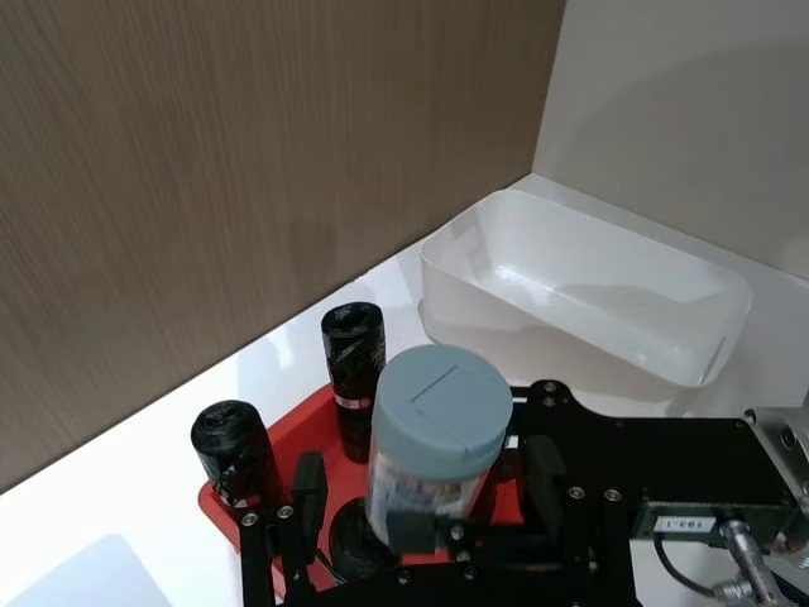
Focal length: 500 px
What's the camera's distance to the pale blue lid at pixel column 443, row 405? 17.3 cm
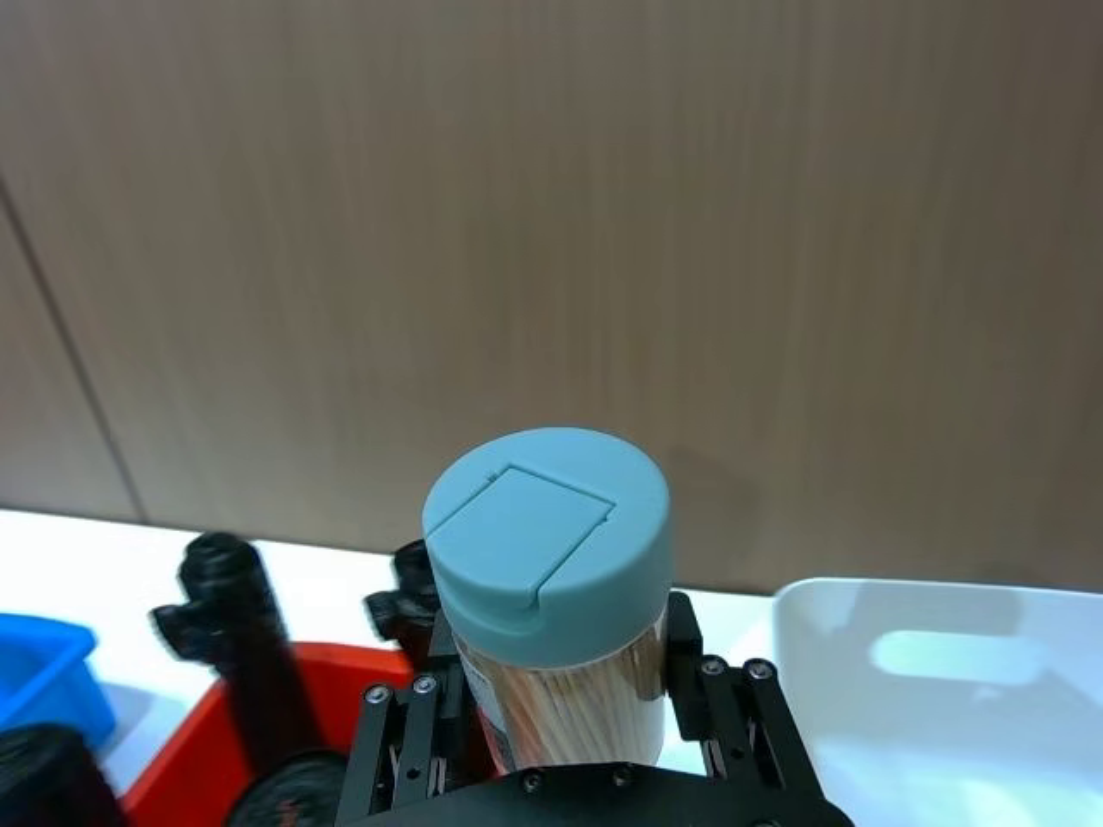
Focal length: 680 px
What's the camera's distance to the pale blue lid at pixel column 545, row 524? 11.9 cm
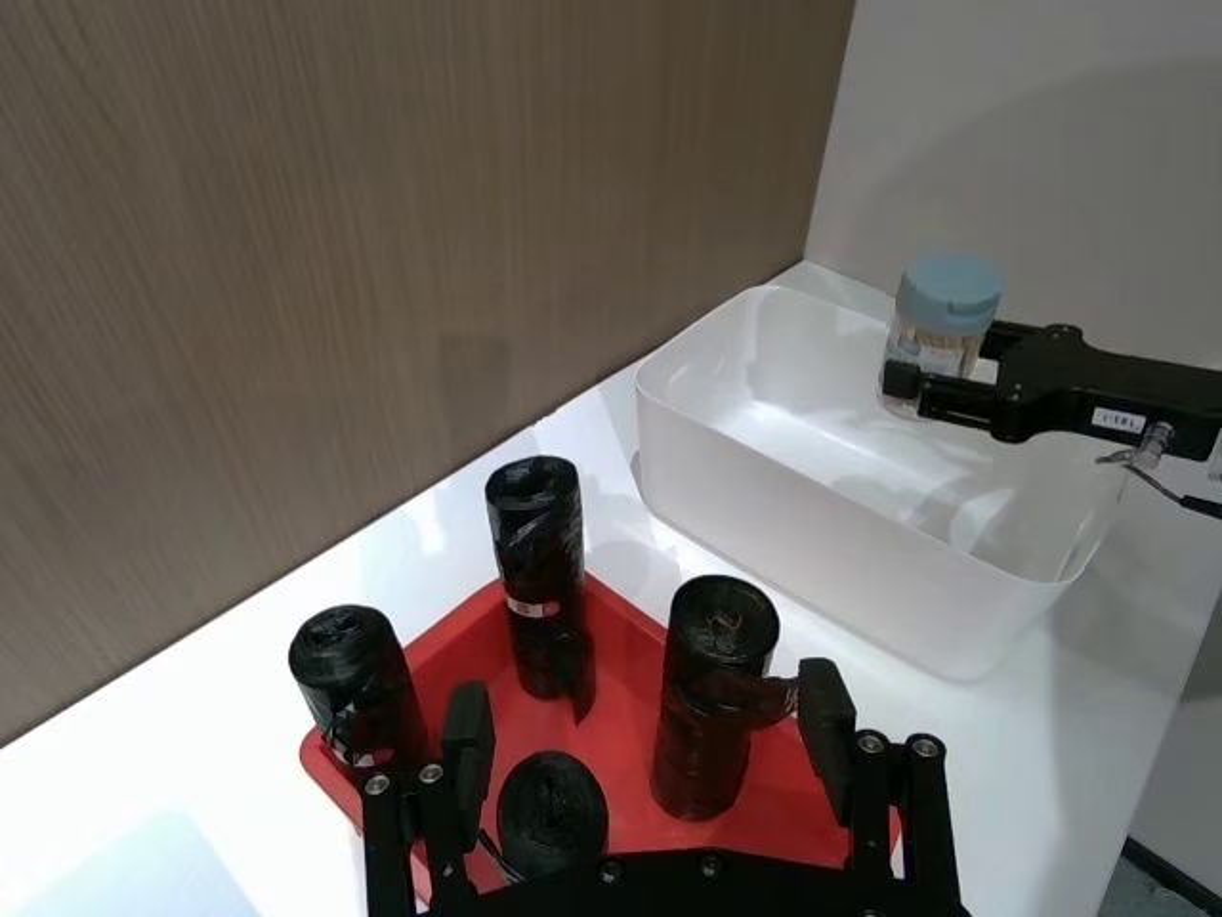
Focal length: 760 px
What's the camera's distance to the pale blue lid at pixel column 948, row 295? 37.9 cm
